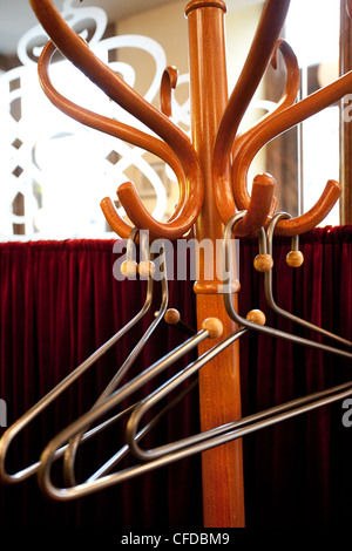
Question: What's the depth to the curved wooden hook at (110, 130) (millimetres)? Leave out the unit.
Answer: 873

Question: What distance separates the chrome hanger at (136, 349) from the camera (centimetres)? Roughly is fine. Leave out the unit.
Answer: 78

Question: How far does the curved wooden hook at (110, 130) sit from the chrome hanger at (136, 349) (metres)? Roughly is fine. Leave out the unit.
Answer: 0.28

